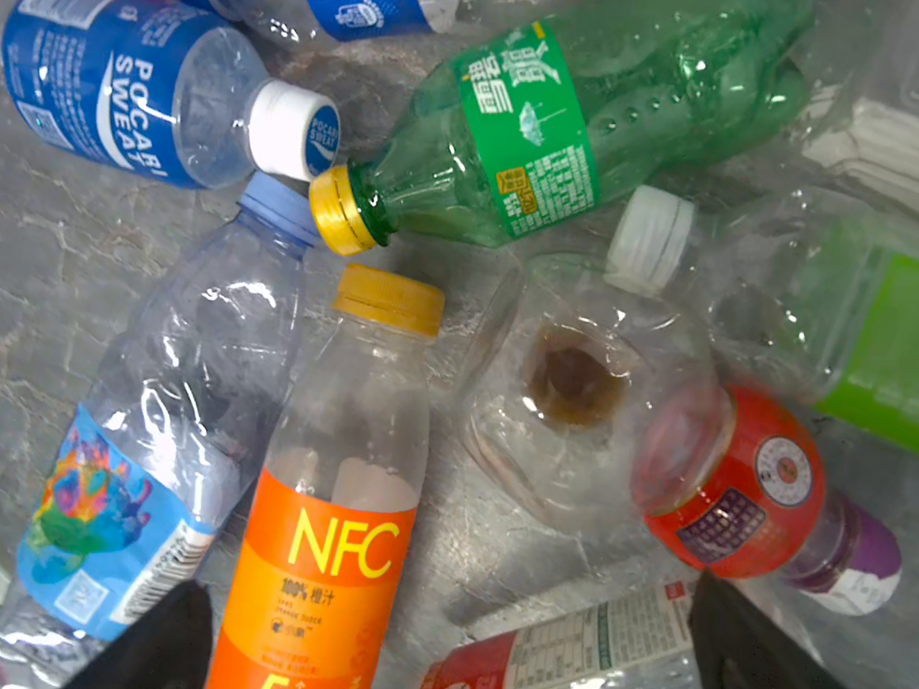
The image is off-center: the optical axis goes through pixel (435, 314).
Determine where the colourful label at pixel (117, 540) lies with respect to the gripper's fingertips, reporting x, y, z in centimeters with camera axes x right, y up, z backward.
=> -11.2, -2.4, -8.7
